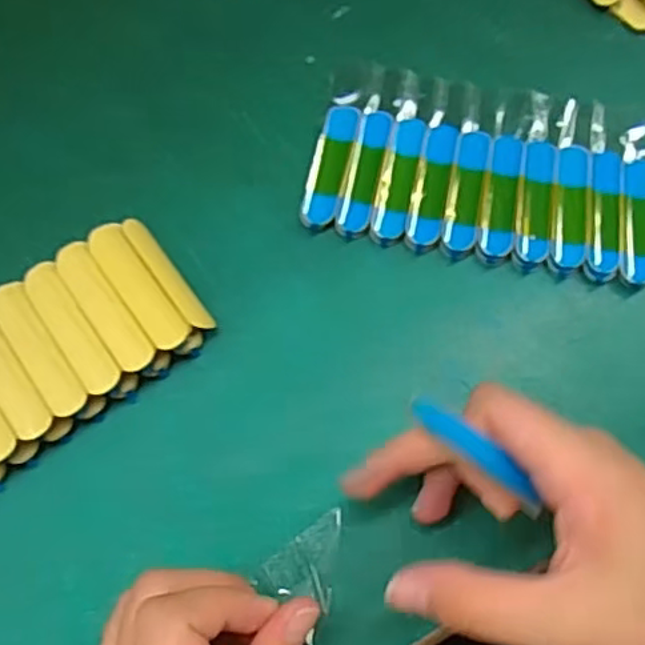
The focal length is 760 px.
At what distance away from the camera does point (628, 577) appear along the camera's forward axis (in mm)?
218

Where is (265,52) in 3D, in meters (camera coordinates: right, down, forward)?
(-0.027, -0.130, 0.379)

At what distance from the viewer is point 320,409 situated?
0.313 metres

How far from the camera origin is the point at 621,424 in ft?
1.004

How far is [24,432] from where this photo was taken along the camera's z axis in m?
0.292

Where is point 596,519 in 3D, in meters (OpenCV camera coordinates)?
(0.082, 0.059, 0.221)

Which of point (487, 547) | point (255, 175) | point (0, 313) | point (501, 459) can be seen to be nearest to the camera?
point (501, 459)

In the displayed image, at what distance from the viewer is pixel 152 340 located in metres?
0.303

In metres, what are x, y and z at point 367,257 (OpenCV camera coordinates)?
(0.020, -0.028, 0.333)

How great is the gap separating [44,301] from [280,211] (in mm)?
106

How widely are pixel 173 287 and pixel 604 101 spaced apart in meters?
0.217

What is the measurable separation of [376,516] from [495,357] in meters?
0.084

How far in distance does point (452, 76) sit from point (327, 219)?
9.8 cm

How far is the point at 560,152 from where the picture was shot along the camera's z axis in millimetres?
345

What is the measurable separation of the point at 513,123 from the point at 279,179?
11.1 cm

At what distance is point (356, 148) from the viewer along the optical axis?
13.62 inches

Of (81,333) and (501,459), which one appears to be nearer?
(501,459)

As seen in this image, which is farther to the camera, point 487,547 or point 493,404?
point 487,547

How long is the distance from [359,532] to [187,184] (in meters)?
0.175

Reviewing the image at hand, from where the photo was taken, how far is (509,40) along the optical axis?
0.373 m

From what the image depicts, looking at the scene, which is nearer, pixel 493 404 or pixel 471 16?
pixel 493 404

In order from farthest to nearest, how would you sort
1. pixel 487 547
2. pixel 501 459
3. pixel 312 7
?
pixel 312 7
pixel 487 547
pixel 501 459

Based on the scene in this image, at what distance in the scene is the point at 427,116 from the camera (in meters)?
0.355
